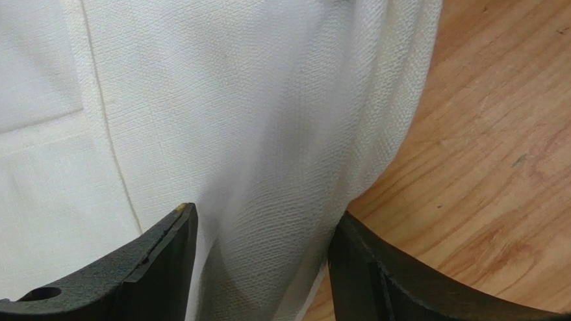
By my estimate, the napkin at column 232, row 102 is 6 inches from the camera.
The spot at column 507, row 128 and the napkin at column 232, row 102 sit about 4 inches from each other.
From the lens, the spot at column 507, row 128 is about 5 inches away.
